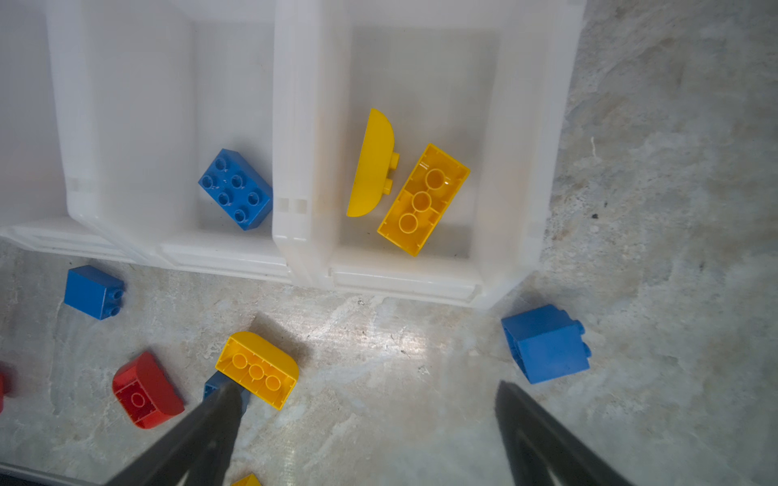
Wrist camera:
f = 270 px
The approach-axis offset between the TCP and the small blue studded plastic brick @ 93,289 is 13.0 centimetres.
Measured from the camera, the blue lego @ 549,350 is 18.2 centimetres away.
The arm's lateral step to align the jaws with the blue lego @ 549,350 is 11.6 centimetres right.
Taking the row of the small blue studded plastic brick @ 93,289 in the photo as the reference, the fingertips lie below it.
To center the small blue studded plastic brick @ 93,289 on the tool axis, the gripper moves 24.6 centimetres left and 5.1 centimetres down.
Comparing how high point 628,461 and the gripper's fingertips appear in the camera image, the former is lower.
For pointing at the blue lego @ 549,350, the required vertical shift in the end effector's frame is down.
